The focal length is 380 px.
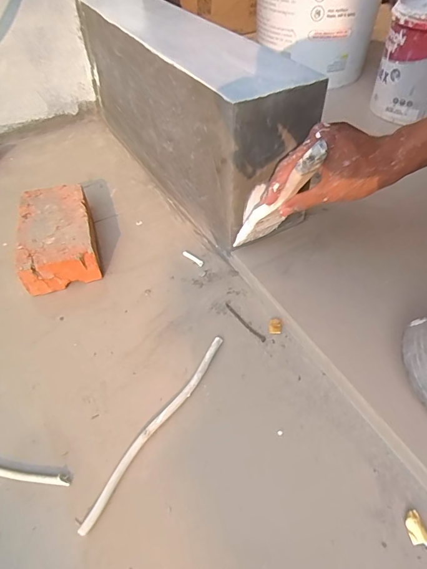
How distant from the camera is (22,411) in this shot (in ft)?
1.38

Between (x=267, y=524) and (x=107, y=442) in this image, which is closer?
(x=267, y=524)

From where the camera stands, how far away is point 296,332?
463mm

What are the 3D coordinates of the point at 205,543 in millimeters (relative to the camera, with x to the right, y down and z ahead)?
(-7, 228, 336)

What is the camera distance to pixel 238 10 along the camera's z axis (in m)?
1.15

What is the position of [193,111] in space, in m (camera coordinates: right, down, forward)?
(-0.024, -0.216, 0.475)

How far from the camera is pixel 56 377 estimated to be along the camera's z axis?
0.45m

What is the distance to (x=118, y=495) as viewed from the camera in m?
0.36

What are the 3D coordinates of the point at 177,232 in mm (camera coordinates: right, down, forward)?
(-58, -84, 616)

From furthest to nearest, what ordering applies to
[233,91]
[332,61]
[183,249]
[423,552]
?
[332,61], [183,249], [233,91], [423,552]

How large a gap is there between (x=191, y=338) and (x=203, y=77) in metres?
0.31

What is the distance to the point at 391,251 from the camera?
0.56 m

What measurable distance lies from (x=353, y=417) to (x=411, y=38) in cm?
69.1

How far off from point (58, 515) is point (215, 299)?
0.955ft

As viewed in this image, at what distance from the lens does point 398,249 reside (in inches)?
22.09

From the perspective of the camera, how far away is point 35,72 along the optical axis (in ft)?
2.53

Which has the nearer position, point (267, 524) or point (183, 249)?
point (267, 524)

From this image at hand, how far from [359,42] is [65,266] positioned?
32.07 inches

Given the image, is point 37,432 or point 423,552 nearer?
point 423,552

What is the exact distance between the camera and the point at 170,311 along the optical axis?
0.50 m

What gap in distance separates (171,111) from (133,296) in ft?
0.87

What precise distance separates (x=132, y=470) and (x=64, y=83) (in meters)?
0.79

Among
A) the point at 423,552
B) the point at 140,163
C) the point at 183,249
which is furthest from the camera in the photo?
the point at 140,163
